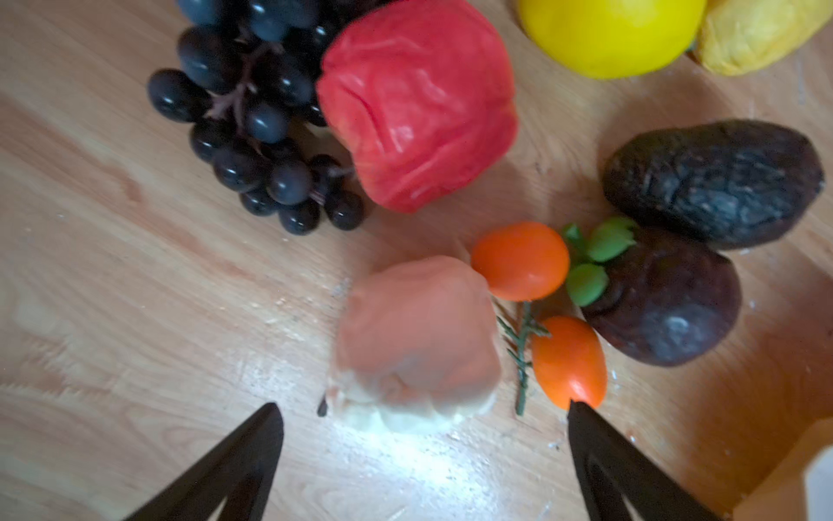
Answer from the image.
If the photo is flipped horizontally, on which side of the lemon @ x=608, y=31 would the red apple @ x=419, y=103 appear: left or right?
Right.

Suppose the camera were aimed squarely at the red apple @ x=419, y=103. Which way, right or left, should it pan to center the lemon @ x=608, y=31?
Right.

